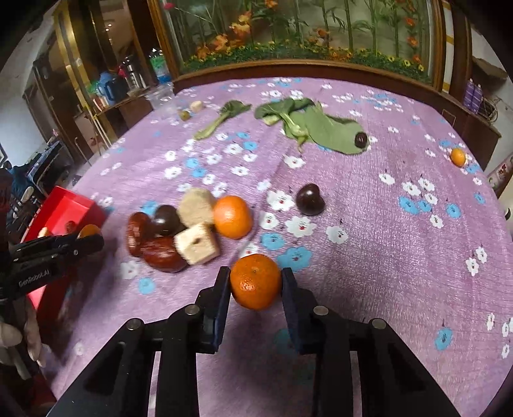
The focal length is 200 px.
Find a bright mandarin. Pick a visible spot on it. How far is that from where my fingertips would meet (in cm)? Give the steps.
Where the fingertips would meet: pixel (255, 275), depth ≈ 12.9 cm
Bright mandarin: pixel (256, 281), depth ≈ 10.0 cm
Forward = object depth - fingertip depth = 10.0 - 12.9 = -2.9 cm
Right of the fingertips ≈ 0.0 cm
Down from the fingertips ≈ -0.5 cm
Total distance = √(forward² + right² + down²) = √((-2.9)² + 0.0² + (-0.5)²) = 2.9 cm
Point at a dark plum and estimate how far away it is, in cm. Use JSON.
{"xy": [167, 218], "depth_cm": 15.8}
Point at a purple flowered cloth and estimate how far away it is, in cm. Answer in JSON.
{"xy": [385, 241], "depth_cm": 14.8}
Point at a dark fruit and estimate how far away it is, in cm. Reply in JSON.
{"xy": [361, 140], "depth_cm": 22.3}
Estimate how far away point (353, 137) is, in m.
0.244
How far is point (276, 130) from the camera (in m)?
0.276
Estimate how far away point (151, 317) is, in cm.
13.9
